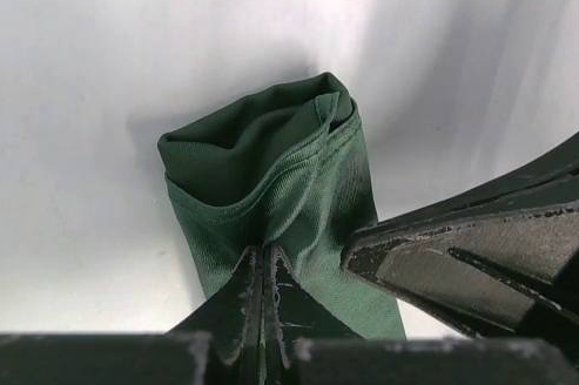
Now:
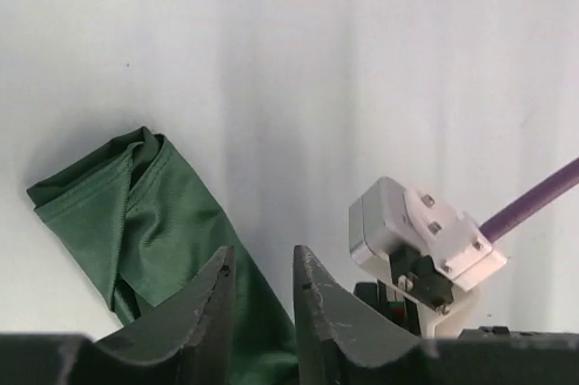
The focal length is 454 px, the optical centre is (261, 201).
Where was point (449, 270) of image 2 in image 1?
moved
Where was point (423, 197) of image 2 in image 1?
moved
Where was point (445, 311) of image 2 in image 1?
moved
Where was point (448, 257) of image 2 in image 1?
moved
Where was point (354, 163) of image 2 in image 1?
hidden
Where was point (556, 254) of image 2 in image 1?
out of view
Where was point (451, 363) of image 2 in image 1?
on the gripper
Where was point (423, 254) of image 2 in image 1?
moved
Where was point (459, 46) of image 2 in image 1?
out of view
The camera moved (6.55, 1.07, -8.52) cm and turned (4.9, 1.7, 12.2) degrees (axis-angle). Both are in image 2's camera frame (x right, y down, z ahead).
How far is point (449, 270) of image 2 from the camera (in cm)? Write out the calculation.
Match in image 1: it moved, so can't triangulate
Estimated depth ~ 16.3 cm
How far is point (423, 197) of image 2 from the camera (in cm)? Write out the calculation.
Match in image 1: it moved, so can't triangulate
Estimated depth ~ 18.3 cm
